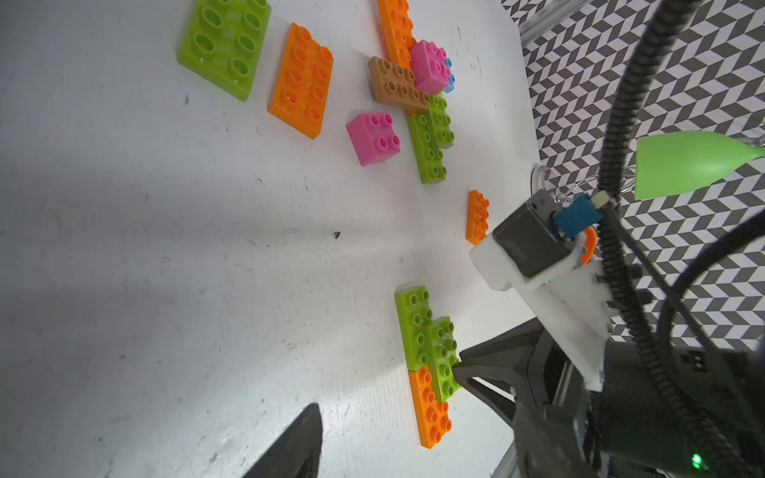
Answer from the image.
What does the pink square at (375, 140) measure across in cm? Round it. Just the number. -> 4
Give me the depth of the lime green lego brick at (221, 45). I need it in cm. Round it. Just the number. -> 15
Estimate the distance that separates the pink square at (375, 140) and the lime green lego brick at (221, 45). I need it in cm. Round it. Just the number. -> 10
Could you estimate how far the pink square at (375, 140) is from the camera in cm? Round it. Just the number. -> 21
